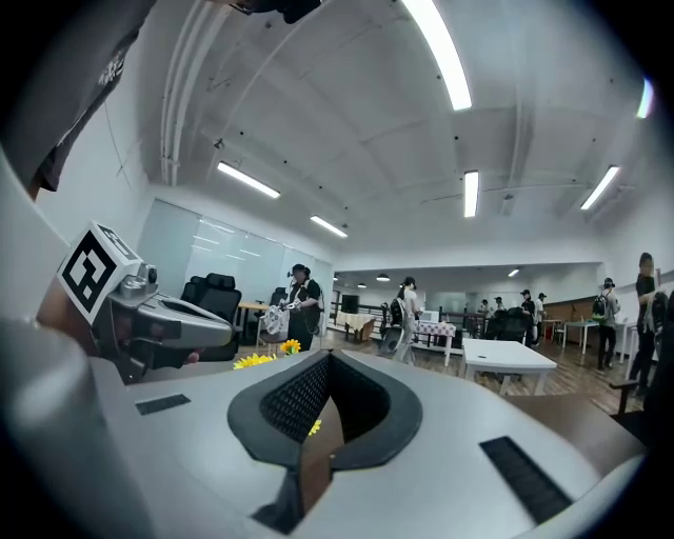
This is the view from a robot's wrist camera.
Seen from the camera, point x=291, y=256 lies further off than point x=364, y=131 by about 248 cm.
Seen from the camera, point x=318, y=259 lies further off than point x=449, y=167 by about 303 cm.
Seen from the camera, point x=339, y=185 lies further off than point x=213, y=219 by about 77 cm.
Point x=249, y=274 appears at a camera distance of 372 cm.
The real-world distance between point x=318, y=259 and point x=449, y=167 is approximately 454 cm.
